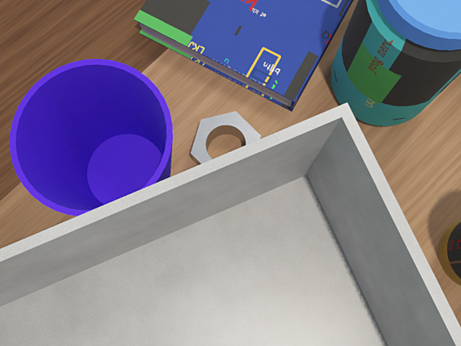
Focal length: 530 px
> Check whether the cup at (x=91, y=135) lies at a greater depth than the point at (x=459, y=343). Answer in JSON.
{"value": true}
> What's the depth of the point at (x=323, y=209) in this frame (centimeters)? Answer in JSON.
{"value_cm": 33.6}
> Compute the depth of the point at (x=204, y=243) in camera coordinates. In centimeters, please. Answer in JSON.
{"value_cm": 33.3}
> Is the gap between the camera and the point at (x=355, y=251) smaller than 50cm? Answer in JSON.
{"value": true}
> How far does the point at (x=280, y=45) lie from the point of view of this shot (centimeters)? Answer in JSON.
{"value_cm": 34.2}
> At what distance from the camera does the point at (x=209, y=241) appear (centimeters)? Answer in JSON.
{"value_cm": 33.3}
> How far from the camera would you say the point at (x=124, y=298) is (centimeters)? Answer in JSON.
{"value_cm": 32.6}
